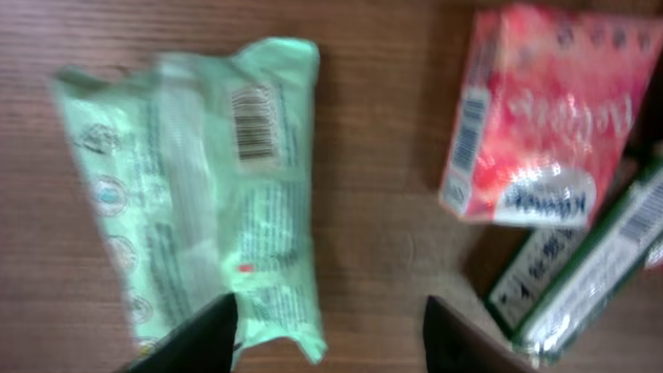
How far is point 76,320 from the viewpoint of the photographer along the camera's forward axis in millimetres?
164

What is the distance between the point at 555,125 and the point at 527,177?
0.019 metres

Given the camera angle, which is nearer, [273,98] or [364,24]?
[273,98]

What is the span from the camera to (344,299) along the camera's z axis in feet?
0.551

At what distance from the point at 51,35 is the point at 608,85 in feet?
0.626

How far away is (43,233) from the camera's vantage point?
5.80 inches

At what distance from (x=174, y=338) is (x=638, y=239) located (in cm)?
16.1

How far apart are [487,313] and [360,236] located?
0.270ft

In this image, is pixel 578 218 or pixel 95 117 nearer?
pixel 95 117

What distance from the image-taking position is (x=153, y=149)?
0.308ft

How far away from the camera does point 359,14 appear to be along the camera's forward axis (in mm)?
124

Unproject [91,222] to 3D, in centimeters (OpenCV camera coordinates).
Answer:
(-10.5, 1.6, 14.7)

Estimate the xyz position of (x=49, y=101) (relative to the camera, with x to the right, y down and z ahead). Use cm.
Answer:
(-10.8, -3.3, 12.9)

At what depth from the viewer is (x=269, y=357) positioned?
0.178 meters

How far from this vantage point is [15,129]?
0.432 ft

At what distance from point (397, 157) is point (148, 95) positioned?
9.4 cm

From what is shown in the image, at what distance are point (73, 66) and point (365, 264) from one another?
0.144m

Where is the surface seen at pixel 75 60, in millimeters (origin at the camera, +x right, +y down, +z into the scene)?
(-95, -47, 124)

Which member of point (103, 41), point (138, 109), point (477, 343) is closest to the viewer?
point (477, 343)

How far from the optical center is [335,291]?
0.166 metres

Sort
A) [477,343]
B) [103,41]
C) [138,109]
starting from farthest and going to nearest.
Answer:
[103,41], [138,109], [477,343]

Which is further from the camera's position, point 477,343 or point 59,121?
point 59,121

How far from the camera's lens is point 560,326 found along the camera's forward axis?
0.143 meters
